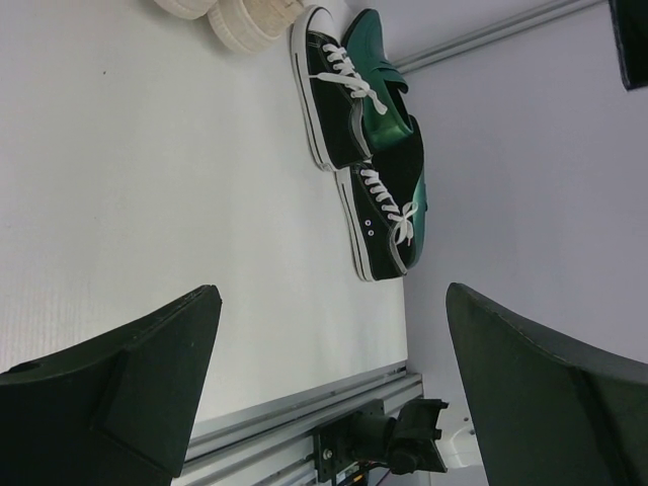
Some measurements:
The distance from the camera to point 197,337 is 12.6cm.
The actual distance between point 272,100 and point 606,456 is close to 54.0cm.
Point 606,456 lies at roughly 6.3cm from the camera.
The 3D distance between point 341,301 and point 236,211 comes to 24.9cm.
